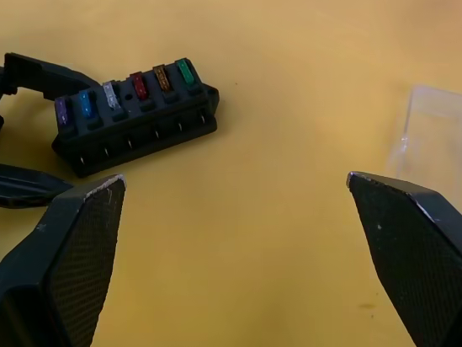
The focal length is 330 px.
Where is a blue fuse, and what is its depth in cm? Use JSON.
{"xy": [87, 109], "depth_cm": 19.9}
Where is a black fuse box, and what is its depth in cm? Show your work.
Pixel: (115, 123)
Opposite edges: (53, 143), (215, 89)
Size in the image = √((215 - 53)² + (143 - 89)²) = 171 px
True size ≈ 10.6 cm
Depth = focal length · true size / size in the image = 330 · 10.6 / 171 = 20.5 cm
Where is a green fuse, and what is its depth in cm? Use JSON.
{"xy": [188, 77], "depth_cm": 20.4}
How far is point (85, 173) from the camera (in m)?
0.209
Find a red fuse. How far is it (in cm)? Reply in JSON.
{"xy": [139, 86], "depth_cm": 20.4}
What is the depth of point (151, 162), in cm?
21.4
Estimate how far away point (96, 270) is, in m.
0.076
